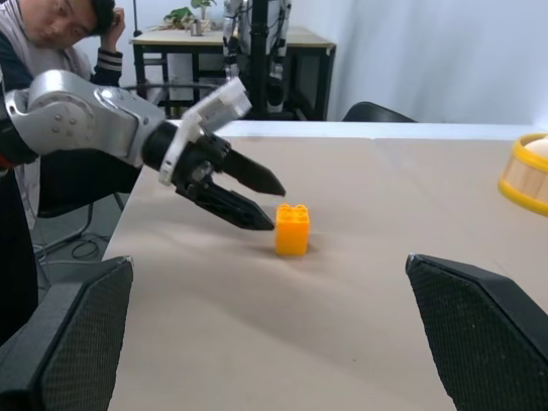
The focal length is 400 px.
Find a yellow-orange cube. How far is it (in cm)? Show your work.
Position in the image: (293, 219)
Edges: (292, 207), (292, 254)
Apparent size = 254 - 207 = 47 px
Actual size ≈ 4.4 cm
Depth = focal length · actual size / apparent size = 400 · 4.4 / 47 = 37.4 cm
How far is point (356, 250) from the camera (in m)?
0.39
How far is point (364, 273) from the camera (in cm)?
35.9
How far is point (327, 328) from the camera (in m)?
0.30
